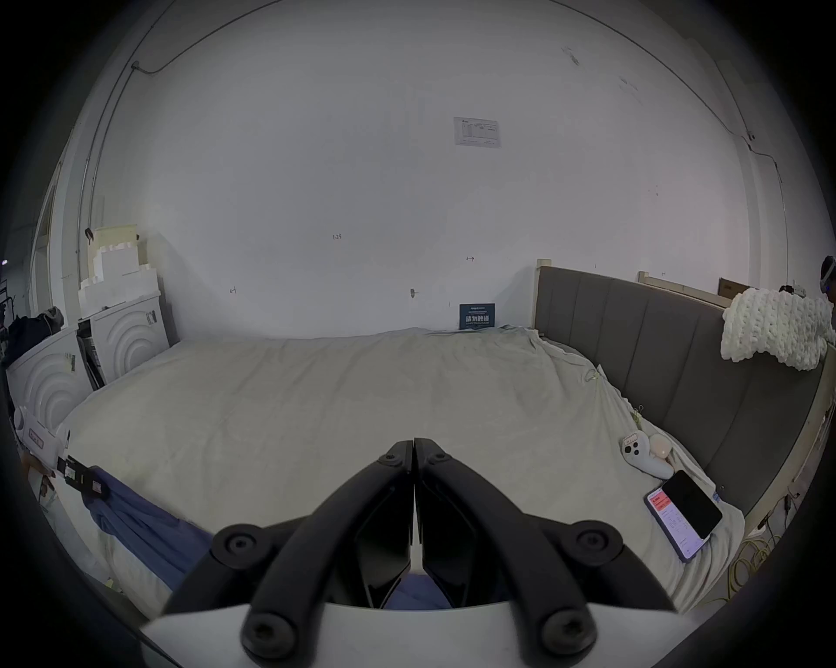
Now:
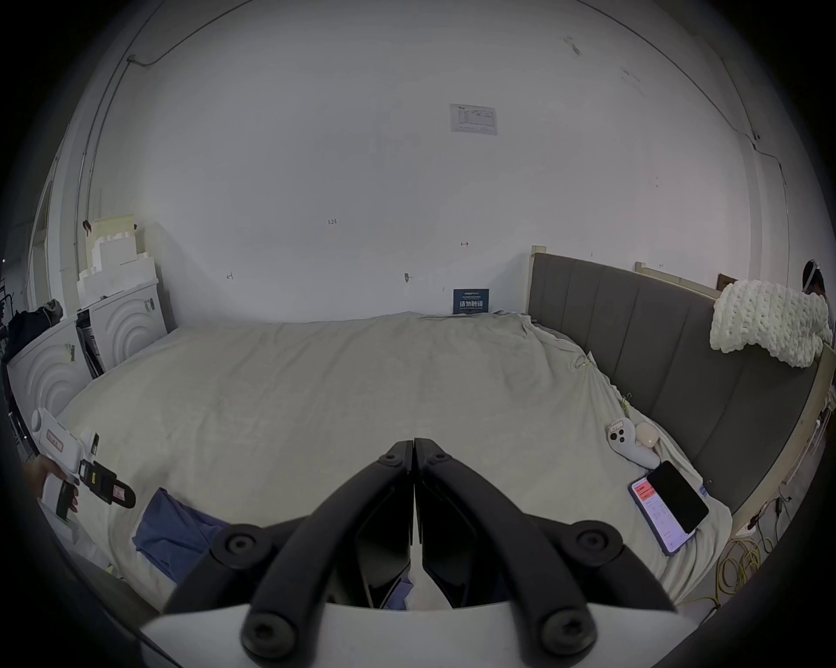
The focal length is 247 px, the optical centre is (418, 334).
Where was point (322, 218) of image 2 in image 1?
[327, 233]
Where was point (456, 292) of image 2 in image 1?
[462, 307]
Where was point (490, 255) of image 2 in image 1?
[495, 269]
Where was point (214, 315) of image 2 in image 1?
[216, 329]
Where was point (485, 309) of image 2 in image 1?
[491, 324]
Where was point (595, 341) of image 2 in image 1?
[604, 354]
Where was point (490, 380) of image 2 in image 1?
[502, 397]
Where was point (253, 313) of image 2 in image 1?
[256, 328]
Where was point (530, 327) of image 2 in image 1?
[538, 341]
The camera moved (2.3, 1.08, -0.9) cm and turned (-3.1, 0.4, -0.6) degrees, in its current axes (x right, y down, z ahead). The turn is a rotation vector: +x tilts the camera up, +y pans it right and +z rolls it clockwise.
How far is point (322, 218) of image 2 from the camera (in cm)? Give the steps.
In image 1: (327, 233)
Lens distortion: too large to triangulate
Depth by eye ~ 102.6 cm
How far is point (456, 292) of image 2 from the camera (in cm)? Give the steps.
In image 1: (462, 307)
Lens distortion: small
With the camera's turn undone = (462, 307) rotated by (3.1, -0.4, 0.6) degrees = (461, 294)
Shift in x = 461 - 456 = 5 px, too small to triangulate
Depth by eye ~ 118.6 cm
